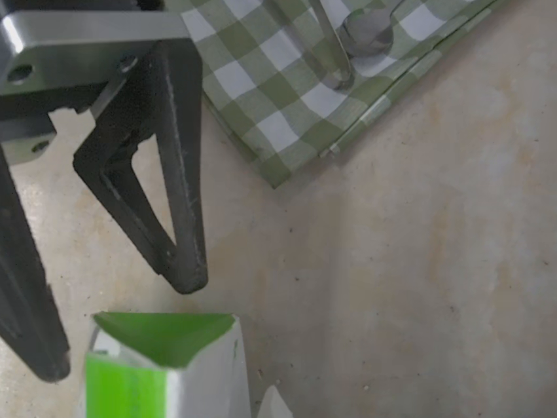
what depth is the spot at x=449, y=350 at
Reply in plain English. 35.3cm.
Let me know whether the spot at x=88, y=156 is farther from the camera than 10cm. yep
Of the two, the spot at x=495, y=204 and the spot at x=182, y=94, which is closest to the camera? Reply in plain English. The spot at x=182, y=94 sits closer.
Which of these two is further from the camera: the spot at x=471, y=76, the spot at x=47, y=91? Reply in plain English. the spot at x=471, y=76
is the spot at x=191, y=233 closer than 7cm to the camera nope
